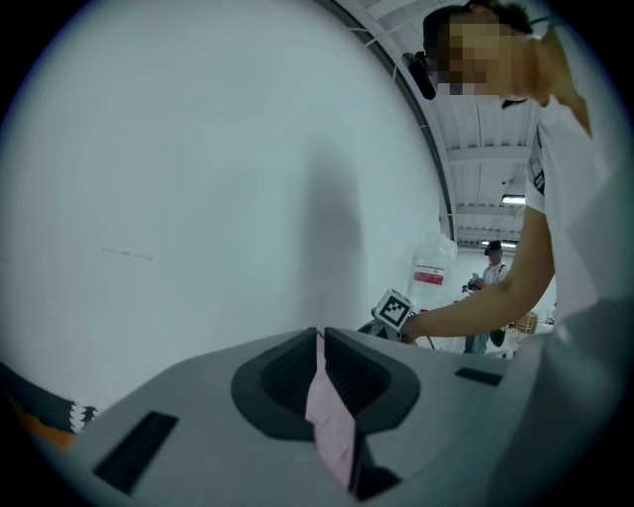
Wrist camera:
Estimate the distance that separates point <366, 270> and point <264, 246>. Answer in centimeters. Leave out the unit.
39.2

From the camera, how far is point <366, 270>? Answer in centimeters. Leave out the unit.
54.7

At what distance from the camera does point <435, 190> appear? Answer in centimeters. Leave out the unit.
155.4

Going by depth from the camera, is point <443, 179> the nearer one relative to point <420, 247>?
no

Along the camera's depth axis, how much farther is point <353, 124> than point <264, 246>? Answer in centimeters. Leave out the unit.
15.2

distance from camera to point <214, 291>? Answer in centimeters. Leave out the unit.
23.7

